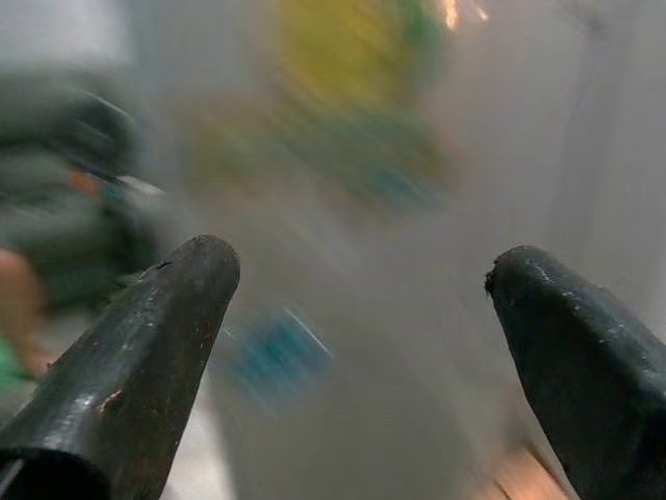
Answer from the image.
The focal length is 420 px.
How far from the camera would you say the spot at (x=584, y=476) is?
7.1 cm.
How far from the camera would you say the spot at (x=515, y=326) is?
9.0 cm.
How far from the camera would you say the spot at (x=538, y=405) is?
8.1 cm.
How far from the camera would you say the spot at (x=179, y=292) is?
7.5 cm.
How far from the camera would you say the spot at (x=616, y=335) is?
6.4 cm.
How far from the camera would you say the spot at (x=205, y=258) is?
9.2 cm.
